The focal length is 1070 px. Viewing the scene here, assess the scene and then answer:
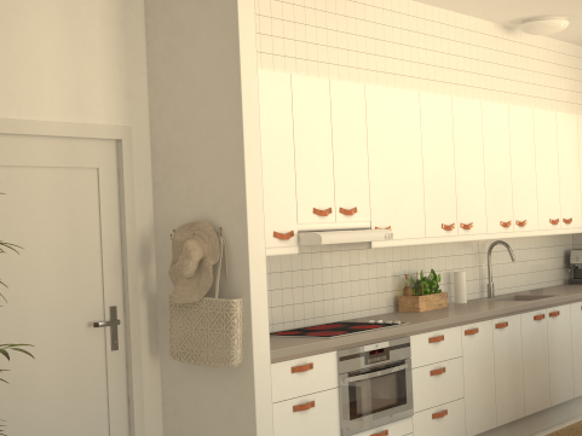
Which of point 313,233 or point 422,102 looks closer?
point 313,233

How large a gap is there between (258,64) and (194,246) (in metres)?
1.07

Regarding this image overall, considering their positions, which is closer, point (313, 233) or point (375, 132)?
point (313, 233)

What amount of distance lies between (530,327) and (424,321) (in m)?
1.41

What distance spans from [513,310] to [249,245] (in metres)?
2.70

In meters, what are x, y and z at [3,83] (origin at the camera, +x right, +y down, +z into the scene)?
(-1.24, -0.58, 4.67)

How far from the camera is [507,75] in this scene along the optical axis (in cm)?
766

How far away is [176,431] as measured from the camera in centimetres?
526

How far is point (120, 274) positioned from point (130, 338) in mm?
311

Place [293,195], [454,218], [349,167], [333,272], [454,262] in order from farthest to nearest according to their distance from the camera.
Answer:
[454,262], [454,218], [333,272], [349,167], [293,195]

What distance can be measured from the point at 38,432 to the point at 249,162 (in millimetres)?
1534

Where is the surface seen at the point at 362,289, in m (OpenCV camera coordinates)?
(0.45, 0.45, 6.70)

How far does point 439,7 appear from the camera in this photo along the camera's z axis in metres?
6.95

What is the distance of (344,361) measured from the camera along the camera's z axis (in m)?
5.55

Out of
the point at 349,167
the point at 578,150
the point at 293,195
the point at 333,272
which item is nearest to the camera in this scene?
the point at 293,195

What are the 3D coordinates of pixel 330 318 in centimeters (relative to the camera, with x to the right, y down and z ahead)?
(24, 60, 643)

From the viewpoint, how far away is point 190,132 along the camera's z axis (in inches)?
203

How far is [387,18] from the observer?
6.46 m

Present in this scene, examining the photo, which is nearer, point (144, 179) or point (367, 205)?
point (144, 179)

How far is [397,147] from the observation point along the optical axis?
21.2 feet

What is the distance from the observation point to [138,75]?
529cm

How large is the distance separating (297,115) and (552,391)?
310 centimetres

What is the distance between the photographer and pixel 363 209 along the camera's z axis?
20.2 ft
